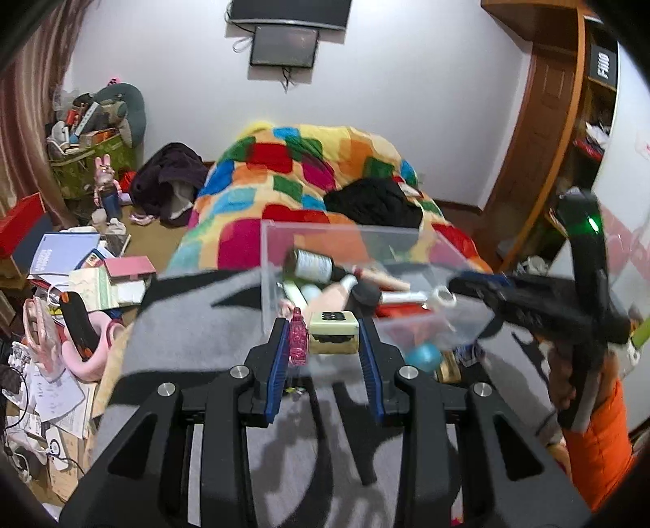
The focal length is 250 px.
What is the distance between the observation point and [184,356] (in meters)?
0.198

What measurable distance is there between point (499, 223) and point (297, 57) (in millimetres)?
2215

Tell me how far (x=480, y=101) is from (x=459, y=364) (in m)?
2.276

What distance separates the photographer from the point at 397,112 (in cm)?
155.9

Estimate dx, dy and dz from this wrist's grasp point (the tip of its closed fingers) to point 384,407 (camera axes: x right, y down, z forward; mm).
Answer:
(18, 9, -66)

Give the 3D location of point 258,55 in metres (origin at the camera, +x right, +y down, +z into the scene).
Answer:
(-0.406, -1.252, 1.082)

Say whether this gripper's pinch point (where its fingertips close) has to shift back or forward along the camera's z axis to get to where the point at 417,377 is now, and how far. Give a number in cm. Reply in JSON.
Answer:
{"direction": "back", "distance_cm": 5.8}

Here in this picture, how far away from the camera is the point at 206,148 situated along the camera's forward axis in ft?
4.842

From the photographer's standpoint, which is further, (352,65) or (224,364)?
(352,65)

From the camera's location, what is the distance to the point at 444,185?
2.082 meters

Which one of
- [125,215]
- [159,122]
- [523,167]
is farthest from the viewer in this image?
[523,167]

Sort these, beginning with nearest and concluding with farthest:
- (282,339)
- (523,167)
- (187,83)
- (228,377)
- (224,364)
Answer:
(228,377) → (282,339) → (224,364) → (187,83) → (523,167)

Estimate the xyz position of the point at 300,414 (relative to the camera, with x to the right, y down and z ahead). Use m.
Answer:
(-0.021, 0.127, 0.181)

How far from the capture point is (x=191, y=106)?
1.245 meters

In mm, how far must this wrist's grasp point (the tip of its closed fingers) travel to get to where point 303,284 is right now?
161

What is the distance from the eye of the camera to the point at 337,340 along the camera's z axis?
11.0 centimetres

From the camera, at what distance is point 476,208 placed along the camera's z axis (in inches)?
90.25

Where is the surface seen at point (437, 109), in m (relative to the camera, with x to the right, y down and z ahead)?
(0.883, -1.196, 1.553)

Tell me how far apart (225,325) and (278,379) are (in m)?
0.177

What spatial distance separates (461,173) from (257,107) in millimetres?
1848

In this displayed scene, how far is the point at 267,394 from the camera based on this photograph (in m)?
0.070

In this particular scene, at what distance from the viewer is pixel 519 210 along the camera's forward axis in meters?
1.685

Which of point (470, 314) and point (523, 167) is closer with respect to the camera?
point (470, 314)

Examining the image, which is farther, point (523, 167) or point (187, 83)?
point (523, 167)

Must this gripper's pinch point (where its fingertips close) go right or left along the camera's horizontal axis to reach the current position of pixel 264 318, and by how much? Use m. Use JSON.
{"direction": "left", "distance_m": 0.043}

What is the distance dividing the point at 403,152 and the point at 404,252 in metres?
1.757

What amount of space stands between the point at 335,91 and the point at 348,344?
5.750ft
